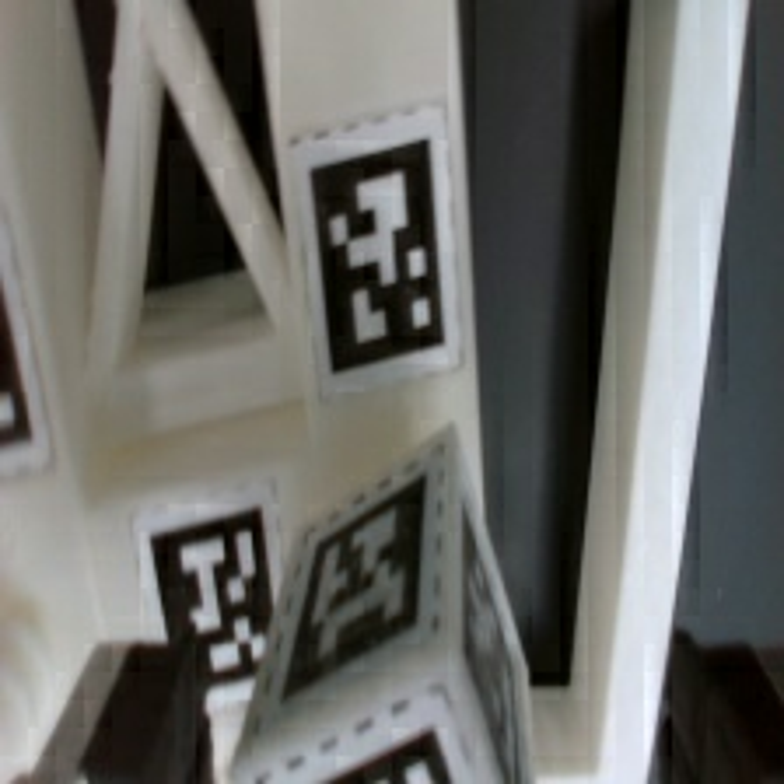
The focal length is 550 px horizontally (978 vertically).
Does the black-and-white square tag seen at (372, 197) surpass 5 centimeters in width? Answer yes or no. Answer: No.
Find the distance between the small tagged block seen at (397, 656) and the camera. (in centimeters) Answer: Roughly 6.8 centimeters.
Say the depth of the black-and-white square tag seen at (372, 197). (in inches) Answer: Maybe 3.7 inches.
